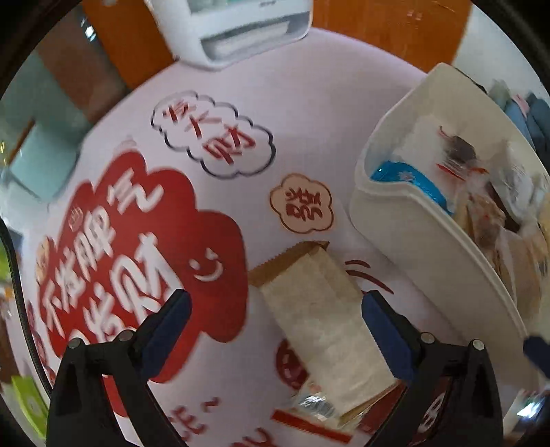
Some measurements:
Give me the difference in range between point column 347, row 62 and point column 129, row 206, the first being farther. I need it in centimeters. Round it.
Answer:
About 6 centimetres.
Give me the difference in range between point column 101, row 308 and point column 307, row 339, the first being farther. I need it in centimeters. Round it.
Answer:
About 3 centimetres.
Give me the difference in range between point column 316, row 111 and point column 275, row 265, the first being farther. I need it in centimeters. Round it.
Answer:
About 5 centimetres.
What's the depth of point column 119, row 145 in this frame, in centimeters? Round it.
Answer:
About 22 centimetres.
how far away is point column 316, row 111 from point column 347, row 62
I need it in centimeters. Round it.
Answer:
About 16 centimetres.
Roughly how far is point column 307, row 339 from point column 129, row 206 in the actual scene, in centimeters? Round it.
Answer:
About 21 centimetres.
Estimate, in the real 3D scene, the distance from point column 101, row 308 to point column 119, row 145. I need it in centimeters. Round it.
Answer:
About 21 centimetres.
